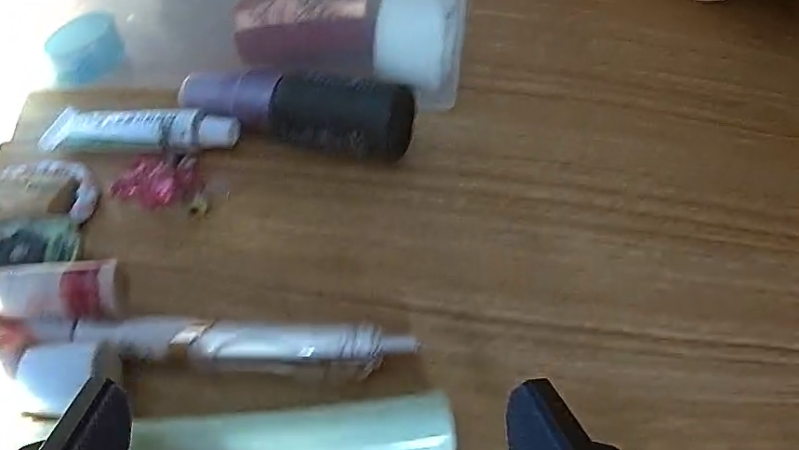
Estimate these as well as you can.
1. Cutting a taut straight cable from the camera to each object, which object, the small white tube at pixel [139, 129] or the pale green tube at pixel [287, 445], gets the longer cable?
the small white tube
2. Of two statements, 'the small white tube at pixel [139, 129] is left of the centre' and 'the small white tube at pixel [139, 129] is right of the centre', which is true, the second or the first?
the first
3. Asked to hand over the left-hand one of the two as seen in the picture, which would you give, the pale green tube at pixel [287, 445] or the small white tube at pixel [139, 129]?
the small white tube
4. If you set aside whichever of the small white tube at pixel [139, 129] and the pale green tube at pixel [287, 445] is farther from the camera, is the small white tube at pixel [139, 129] what remains?
no
